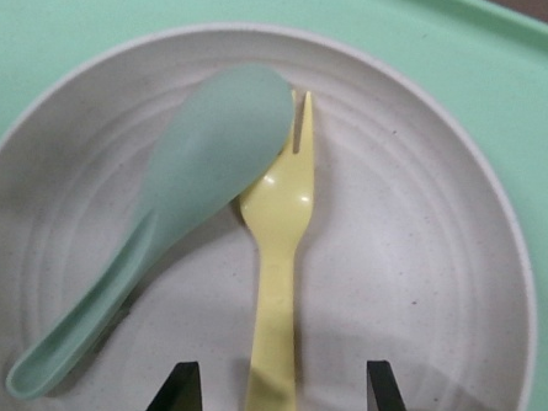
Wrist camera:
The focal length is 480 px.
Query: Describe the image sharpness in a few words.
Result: Slightly soft and grainy
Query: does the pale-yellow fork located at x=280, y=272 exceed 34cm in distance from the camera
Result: no
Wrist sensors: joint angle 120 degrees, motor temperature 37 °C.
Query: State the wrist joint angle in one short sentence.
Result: The wrist joint angle is 120 degrees.
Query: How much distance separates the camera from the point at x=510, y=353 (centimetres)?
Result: 15.2
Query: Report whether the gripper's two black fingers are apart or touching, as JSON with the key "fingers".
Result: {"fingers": "apart"}
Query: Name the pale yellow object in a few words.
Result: A fork
